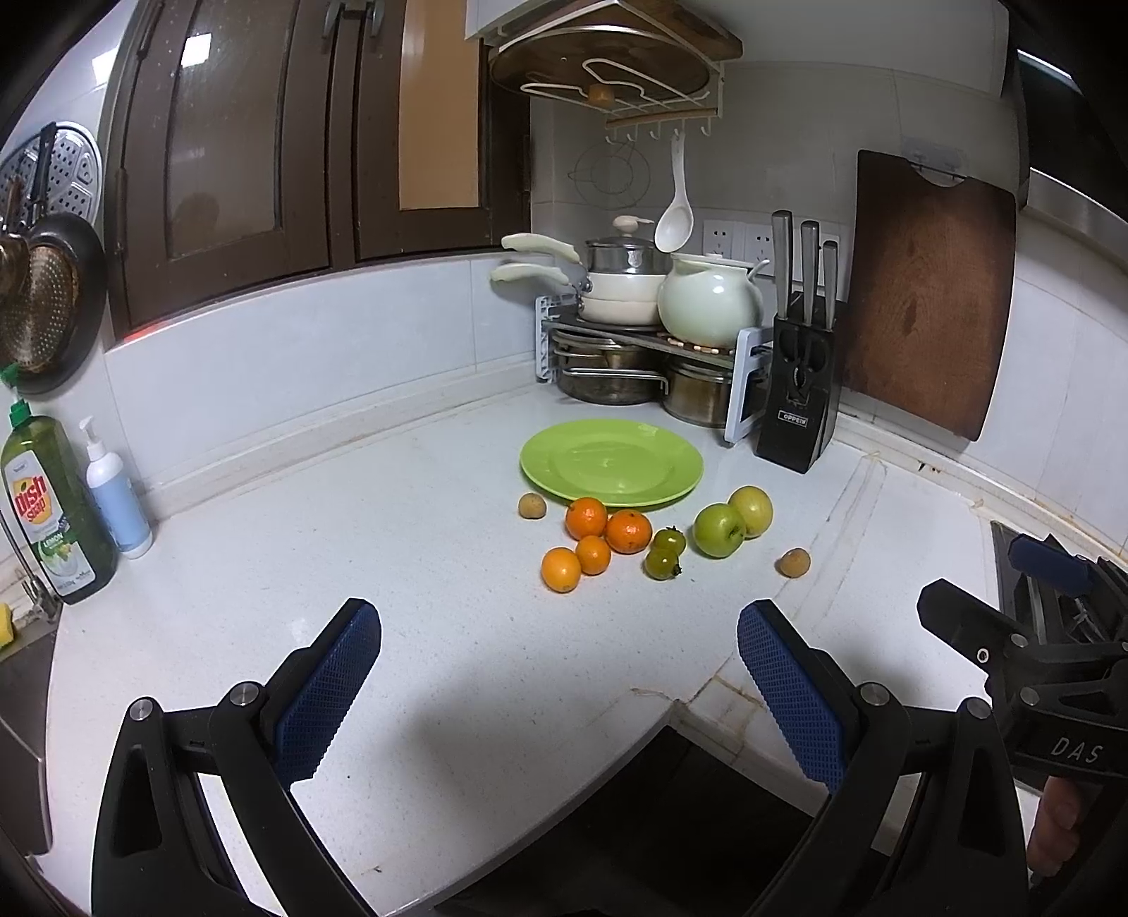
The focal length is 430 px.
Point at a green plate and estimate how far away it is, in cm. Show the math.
Pixel: (612, 464)
Endpoints: (519, 461), (703, 465)
Size in the image = √((703 − 519)² + (465 − 461)²) = 184 px
Real size ≈ 22.1 cm
Distance from the camera = focal length × real size / size in the image = 430 × 22.1 / 184 = 51.6 cm
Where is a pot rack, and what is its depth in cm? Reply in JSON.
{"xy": [747, 379], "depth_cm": 56.7}
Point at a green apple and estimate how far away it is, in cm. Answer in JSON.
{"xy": [718, 530], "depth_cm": 36.6}
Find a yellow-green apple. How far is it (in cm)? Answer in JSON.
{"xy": [751, 510], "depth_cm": 38.9}
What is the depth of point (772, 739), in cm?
22.3
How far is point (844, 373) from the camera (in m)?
0.56
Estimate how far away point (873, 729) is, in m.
0.05
